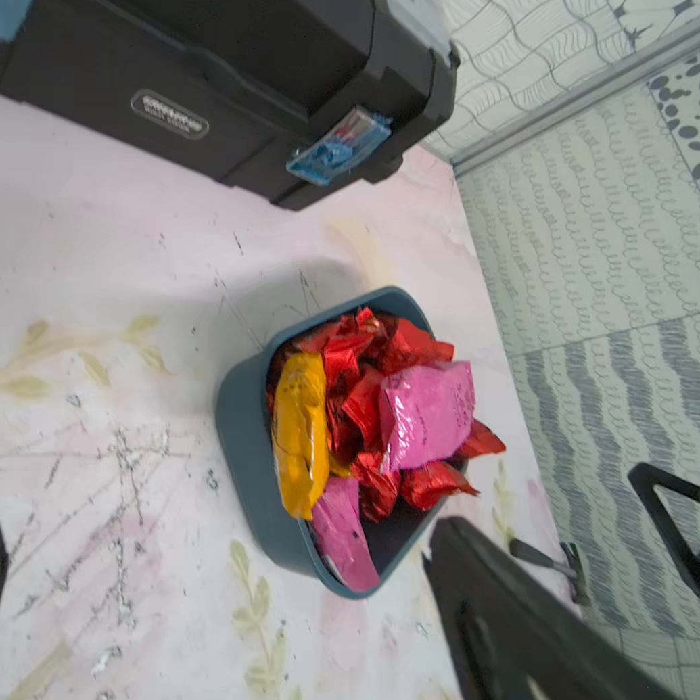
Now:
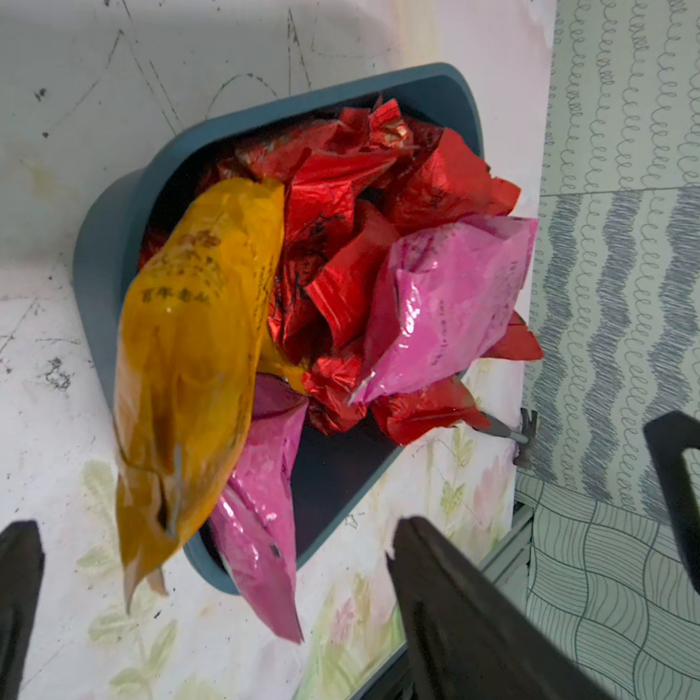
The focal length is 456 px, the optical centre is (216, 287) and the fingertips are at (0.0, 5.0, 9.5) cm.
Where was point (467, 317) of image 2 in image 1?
[436, 416]
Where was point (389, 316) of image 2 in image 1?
[389, 417]
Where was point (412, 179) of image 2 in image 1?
[389, 348]
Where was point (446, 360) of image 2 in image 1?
[431, 443]
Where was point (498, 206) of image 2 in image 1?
[443, 356]
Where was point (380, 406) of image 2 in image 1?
[404, 487]
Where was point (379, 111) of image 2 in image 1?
[360, 314]
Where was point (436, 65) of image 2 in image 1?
[387, 287]
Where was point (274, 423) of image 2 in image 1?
[340, 480]
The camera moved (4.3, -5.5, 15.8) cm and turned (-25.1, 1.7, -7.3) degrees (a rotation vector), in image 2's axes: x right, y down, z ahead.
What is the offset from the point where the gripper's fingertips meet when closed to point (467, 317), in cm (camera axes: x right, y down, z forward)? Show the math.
Match in image 1: (436, 416)
Lens distortion: small, but non-square pixels can throw off triangulation
Estimated depth ≈ 18.6 cm
Right of the camera = (x − centre x) × depth / focal length = (467 − 216) × 18.6 / 456 = 10.2 cm
Down from the camera = (y − centre y) × depth / focal length = (317 − 287) × 18.6 / 456 = 1.2 cm
From the fingertips = (right, down, depth) − fingertips = (10.2, 1.2, 18.6) − (0.0, 5.0, 9.5) = (10.2, -3.8, 9.1) cm
Between the fingers? no
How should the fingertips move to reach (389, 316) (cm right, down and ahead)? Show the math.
Match in image 1: (389, 417)
Lens distortion: small, but non-square pixels can throw off triangulation
Estimated depth ≈ 16.5 cm
Right of the camera = (x − centre x) × depth / focal length = (389 − 216) × 16.5 / 456 = 6.3 cm
Down from the camera = (y − centre y) × depth / focal length = (316 − 287) × 16.5 / 456 = 1.0 cm
From the fingertips = (right, down, depth) − fingertips = (6.3, 1.0, 16.5) − (0.0, 5.0, 9.5) = (6.3, -4.0, 7.0) cm
Between the fingers? no
